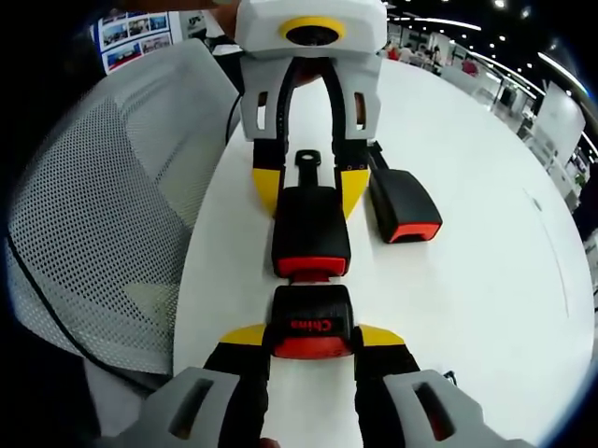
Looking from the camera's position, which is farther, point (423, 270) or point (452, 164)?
point (452, 164)

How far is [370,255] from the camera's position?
15.8 cm

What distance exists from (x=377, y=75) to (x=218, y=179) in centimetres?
19.5

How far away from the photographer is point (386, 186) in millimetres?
162

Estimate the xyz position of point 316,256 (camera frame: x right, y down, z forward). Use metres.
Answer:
(0.007, 0.016, 0.125)

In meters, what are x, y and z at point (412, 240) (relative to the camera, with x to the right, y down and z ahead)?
(0.096, 0.009, 0.159)

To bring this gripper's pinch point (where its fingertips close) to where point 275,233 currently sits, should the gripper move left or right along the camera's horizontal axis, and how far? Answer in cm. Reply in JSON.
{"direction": "left", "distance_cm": 2.5}

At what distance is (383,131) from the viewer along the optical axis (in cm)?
27.1

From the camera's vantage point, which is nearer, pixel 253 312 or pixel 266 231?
pixel 253 312

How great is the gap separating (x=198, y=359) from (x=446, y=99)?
904mm

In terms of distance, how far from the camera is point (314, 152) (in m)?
0.223

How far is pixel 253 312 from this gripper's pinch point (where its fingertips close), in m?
0.043

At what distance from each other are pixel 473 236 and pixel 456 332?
0.113 m

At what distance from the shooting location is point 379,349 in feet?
0.242

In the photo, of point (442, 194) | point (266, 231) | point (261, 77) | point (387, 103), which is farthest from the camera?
point (387, 103)

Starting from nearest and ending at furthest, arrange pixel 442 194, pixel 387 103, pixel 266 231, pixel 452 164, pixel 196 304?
pixel 196 304 < pixel 266 231 < pixel 442 194 < pixel 452 164 < pixel 387 103

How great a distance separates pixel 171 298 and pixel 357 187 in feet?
0.626

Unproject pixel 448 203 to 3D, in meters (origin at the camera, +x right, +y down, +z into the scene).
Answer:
(0.169, -0.032, 0.189)

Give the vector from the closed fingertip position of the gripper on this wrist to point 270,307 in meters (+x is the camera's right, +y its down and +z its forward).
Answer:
(-0.030, -0.005, 0.011)

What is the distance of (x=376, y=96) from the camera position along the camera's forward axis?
11.2 centimetres

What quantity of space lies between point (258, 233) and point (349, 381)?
0.141 metres

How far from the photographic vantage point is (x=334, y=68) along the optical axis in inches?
3.96

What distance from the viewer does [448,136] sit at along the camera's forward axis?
0.286 meters

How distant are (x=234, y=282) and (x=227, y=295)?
0.012 meters

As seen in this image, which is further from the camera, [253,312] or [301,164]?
[301,164]

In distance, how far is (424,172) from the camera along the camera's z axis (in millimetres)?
218

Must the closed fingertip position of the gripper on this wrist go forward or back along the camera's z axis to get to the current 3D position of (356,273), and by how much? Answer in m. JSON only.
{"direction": "forward", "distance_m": 0.024}
